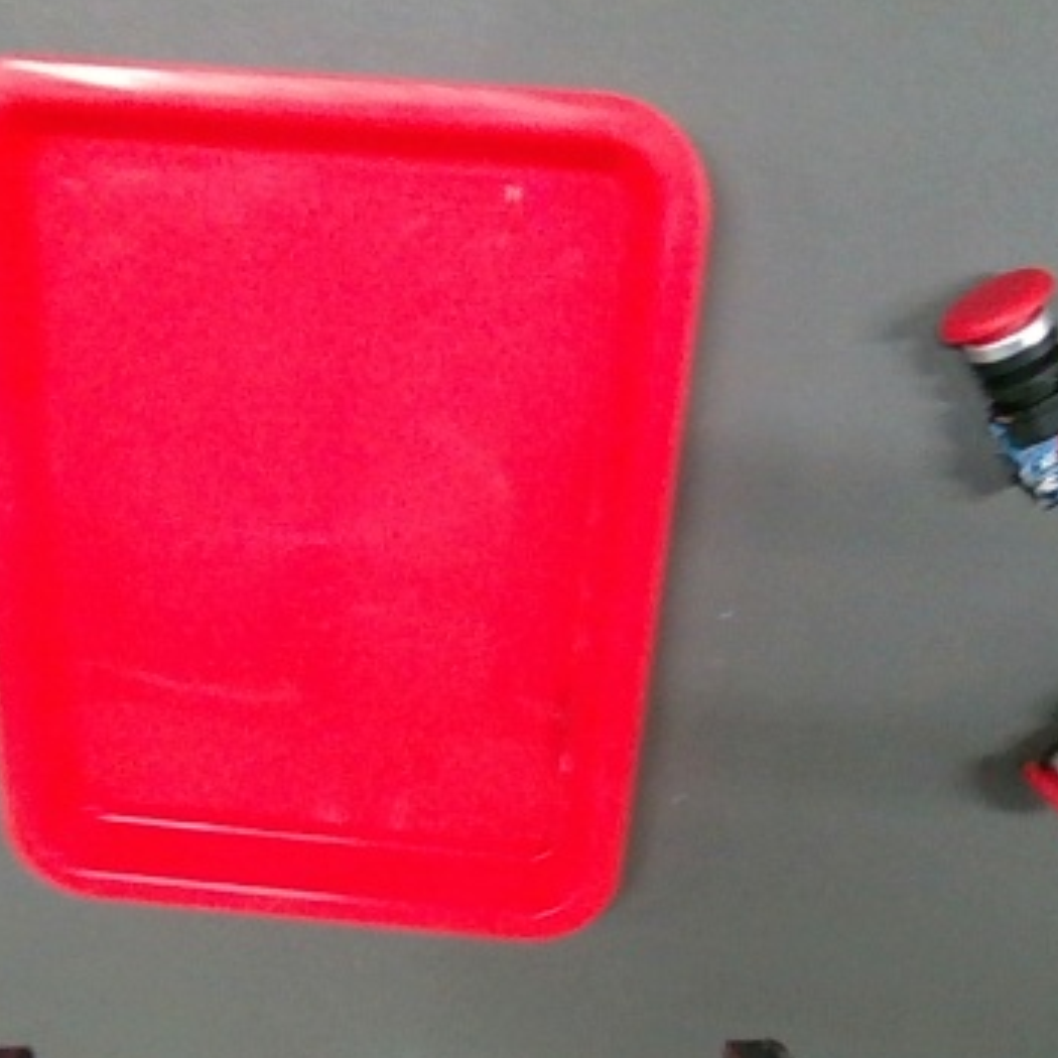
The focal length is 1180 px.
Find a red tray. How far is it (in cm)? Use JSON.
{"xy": [318, 355], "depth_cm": 44.3}
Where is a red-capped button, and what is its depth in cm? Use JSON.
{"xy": [1011, 300], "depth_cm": 39.7}
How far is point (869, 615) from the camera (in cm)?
47.0
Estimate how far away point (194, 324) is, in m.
0.441
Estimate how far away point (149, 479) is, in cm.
46.7
